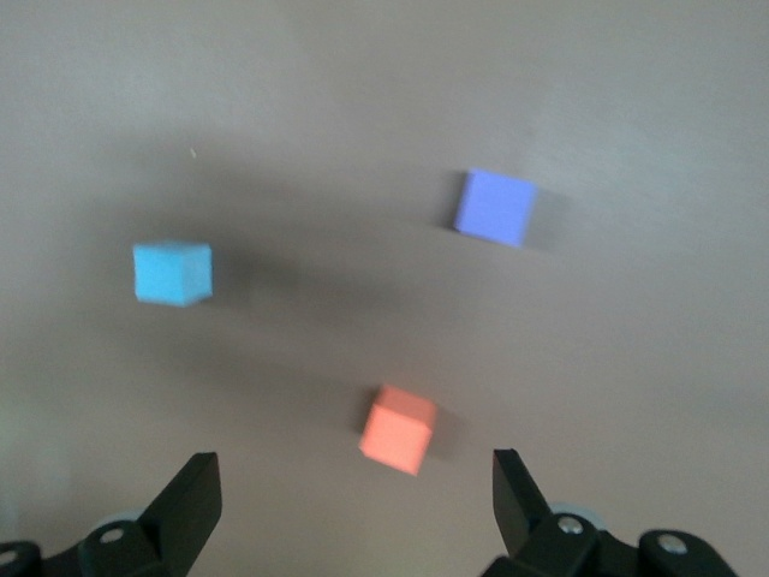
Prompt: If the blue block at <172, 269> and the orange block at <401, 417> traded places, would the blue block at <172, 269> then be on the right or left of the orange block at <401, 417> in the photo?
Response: Right.

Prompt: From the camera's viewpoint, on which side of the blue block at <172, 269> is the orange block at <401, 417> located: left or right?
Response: Right.

